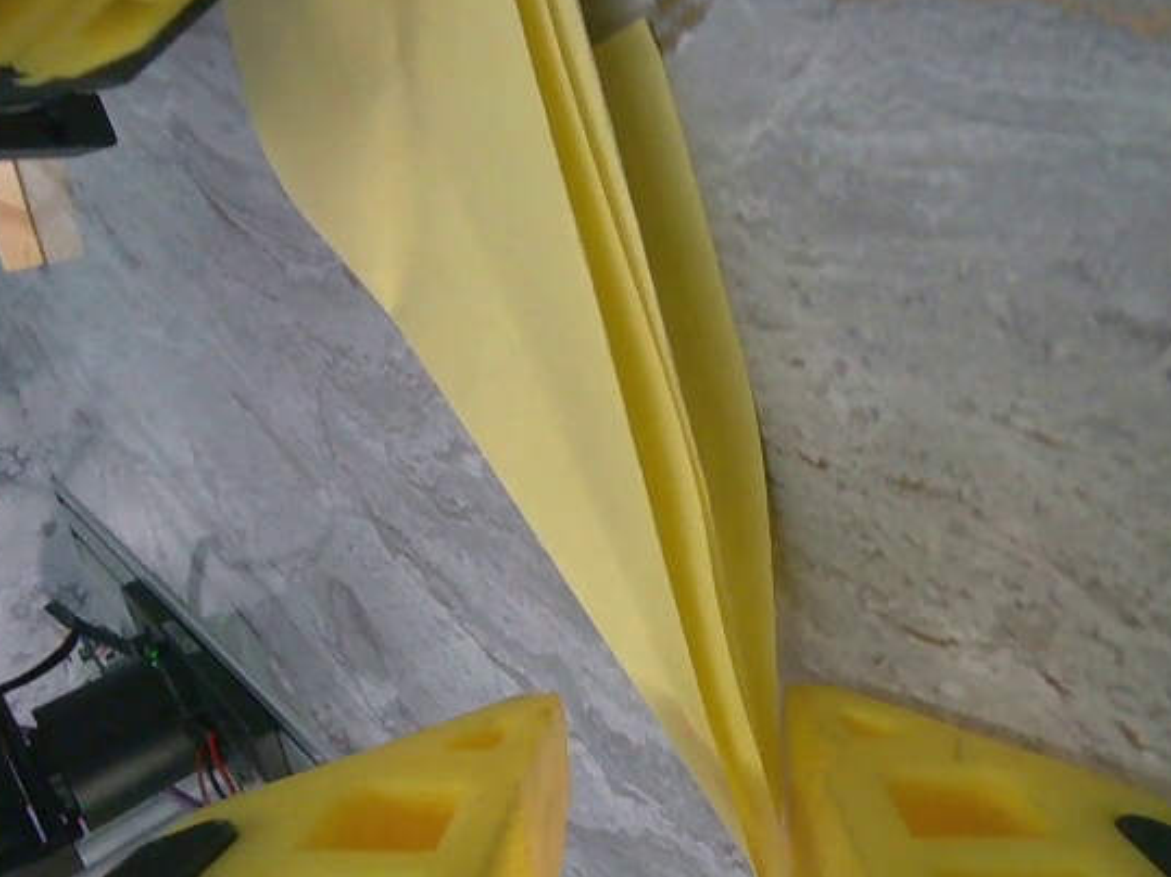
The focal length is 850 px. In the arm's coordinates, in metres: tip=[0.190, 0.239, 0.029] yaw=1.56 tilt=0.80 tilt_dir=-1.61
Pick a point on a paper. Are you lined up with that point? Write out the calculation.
Paper: pixel (413, 48)
Where the gripper would land if lowered straight down: (708, 704)
Offset right in the picture: about -0.054 m
Offset up in the picture: about 0.069 m
Picture right, in the arm's axes = (cos(yaw), sin(yaw)) = (cos(1.56), sin(1.56)) = (0.011, 1.000)
Picture up, in the arm's axes = (-sin(yaw), cos(yaw)) = (-1.000, 0.011)
Move = offset right * picture right + offset up * picture up = -0.054 * (0.011, 1.000) + 0.069 * (-1.000, 0.011) = (-0.070, -0.053) m
Goal = tip + move = (0.190, 0.239) + (-0.070, -0.053) = (0.120, 0.186) m
Distance to move = sqrt((-0.070)^2 + (-0.053)^2) = 0.088 m
Lined up (within 0.02 m)? 0.088 >= 0.02, so no
